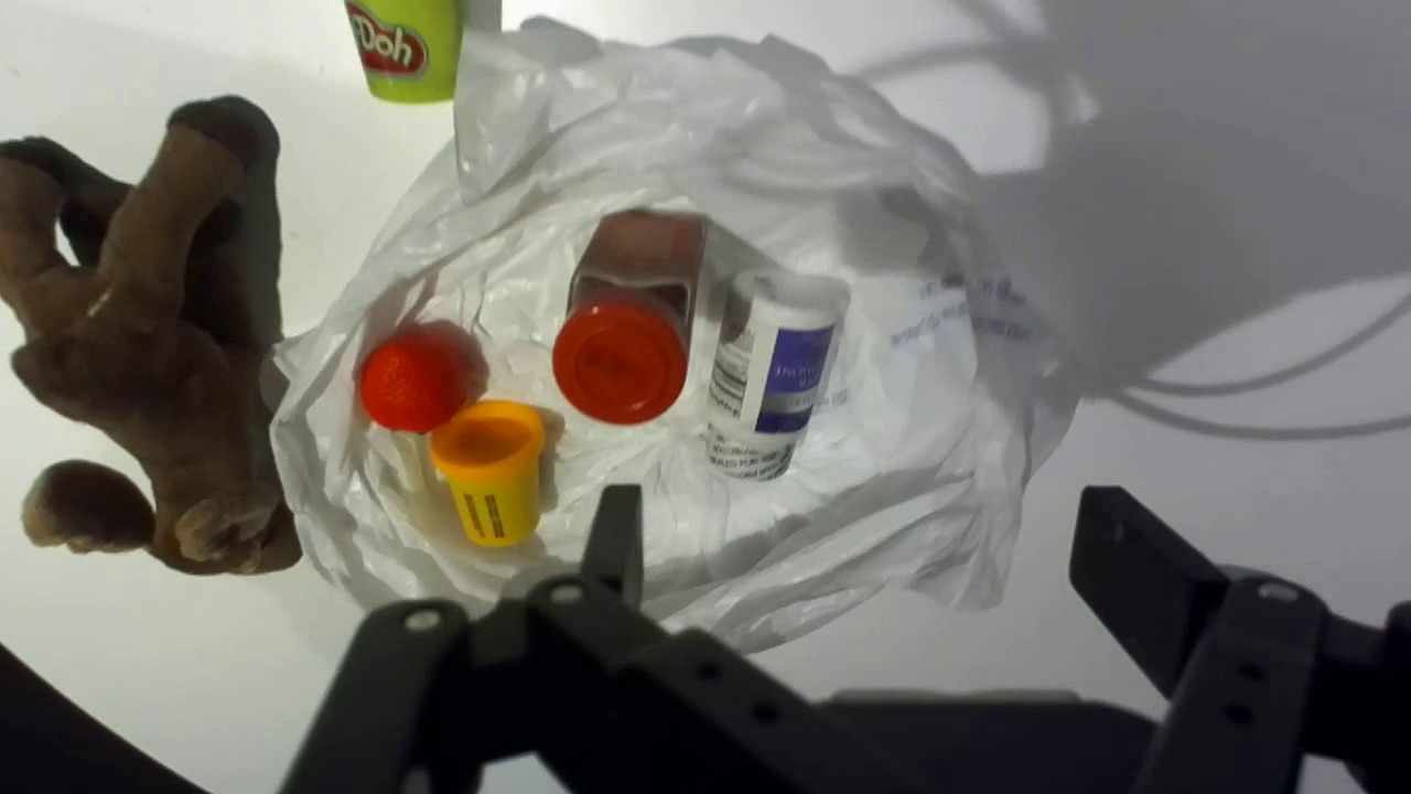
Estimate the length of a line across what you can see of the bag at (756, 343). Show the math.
Real size ≈ 27.8 cm
Opposite edges: (341, 296), (1044, 377)
Apparent size = √((1044 - 341)² + (377 - 296)²) = 708 px
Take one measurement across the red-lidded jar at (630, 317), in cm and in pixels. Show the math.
Real size ≈ 4.0 cm
Opposite edges: (567, 309), (690, 325)
Apparent size = √((690 - 567)² + (325 - 309)²) = 124 px
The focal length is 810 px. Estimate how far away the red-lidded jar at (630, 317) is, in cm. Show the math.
Depth = focal length · real size / apparent size = 810 · 4.0 / 124 = 26.1 cm
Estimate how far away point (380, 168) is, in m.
0.340
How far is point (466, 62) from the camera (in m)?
0.261
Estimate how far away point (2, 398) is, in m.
0.404
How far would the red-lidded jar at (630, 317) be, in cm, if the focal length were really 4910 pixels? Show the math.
Depth = focal length · real size / apparent size = 4910 · 4.0 / 124 = 158.4 cm
